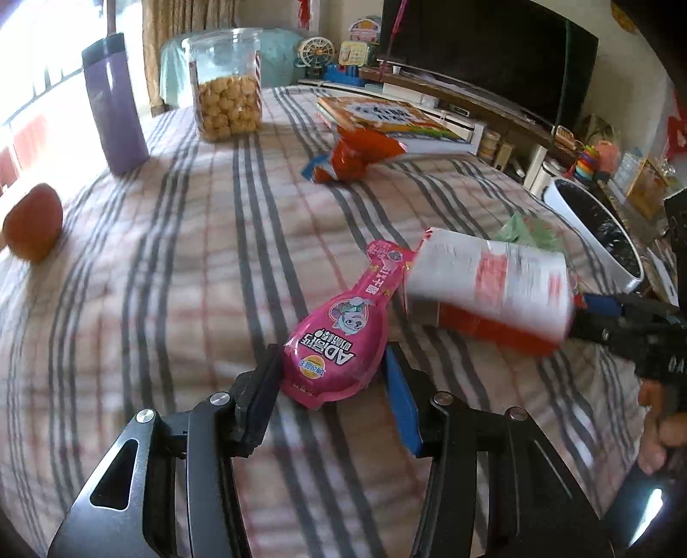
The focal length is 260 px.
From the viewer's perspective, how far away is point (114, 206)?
7.99 inches

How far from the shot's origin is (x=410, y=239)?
17.9 centimetres

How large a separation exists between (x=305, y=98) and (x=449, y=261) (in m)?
0.470

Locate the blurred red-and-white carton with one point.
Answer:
(490, 292)

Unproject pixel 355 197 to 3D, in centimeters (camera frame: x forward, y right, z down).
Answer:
(20.4, 2.0, -6.8)

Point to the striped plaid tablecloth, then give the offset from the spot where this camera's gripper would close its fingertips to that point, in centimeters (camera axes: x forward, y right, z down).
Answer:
(206,266), offset (2.4, -7.8, -4.5)

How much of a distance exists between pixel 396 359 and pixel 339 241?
96mm

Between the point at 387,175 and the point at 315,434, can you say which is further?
the point at 387,175

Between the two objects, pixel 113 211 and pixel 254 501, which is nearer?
pixel 254 501

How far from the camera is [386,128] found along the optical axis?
0.262 meters

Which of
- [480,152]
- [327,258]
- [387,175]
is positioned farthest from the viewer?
[480,152]

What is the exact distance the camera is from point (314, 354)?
108 millimetres

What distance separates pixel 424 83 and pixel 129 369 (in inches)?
62.02

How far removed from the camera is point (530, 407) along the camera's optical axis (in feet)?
0.362

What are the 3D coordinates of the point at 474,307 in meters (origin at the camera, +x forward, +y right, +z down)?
(0.101, 0.061, 0.011)

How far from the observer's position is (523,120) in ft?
2.937

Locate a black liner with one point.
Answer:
(601, 232)

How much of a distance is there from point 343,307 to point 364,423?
0.056m

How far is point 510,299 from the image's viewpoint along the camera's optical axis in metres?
0.087

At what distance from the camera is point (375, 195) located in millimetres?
205

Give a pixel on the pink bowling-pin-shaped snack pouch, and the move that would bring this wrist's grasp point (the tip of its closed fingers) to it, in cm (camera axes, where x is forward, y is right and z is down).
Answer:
[344, 335], offset (-2.0, 0.6, -1.2)
